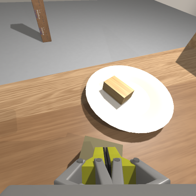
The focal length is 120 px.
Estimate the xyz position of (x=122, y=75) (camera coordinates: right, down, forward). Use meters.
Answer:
(0.069, -0.064, 0.330)

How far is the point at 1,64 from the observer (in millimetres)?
1451

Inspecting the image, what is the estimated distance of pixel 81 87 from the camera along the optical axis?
300 millimetres

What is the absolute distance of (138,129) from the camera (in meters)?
0.221

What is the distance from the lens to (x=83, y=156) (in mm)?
148

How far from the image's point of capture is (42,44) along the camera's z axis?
1.841m

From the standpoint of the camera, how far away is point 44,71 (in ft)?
4.740

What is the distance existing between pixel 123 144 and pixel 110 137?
0.027 meters

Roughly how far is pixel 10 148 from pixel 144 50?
2242 mm

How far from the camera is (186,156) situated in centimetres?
21.8

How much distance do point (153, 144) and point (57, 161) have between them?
0.580 ft

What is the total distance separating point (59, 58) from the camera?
1654 mm

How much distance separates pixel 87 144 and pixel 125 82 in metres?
0.212

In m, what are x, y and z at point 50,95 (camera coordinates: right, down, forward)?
(-0.114, -0.005, 0.273)
